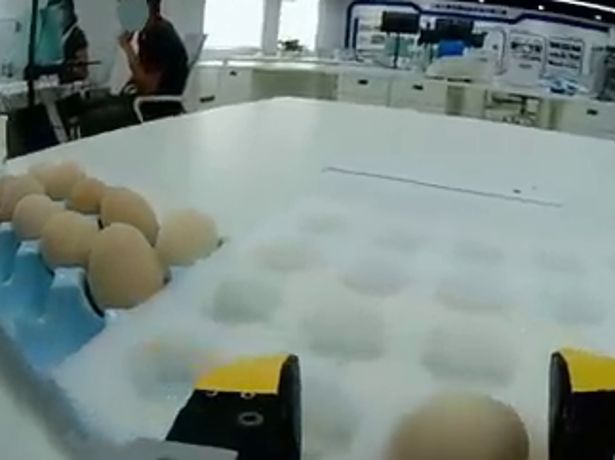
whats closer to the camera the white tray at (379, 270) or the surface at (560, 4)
The closer one is the white tray at (379, 270).
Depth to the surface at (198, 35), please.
The surface at (198, 35) sits about 1917 mm away.
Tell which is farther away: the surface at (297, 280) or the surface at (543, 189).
My answer is the surface at (543, 189).
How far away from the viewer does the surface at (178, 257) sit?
Around 213 mm.
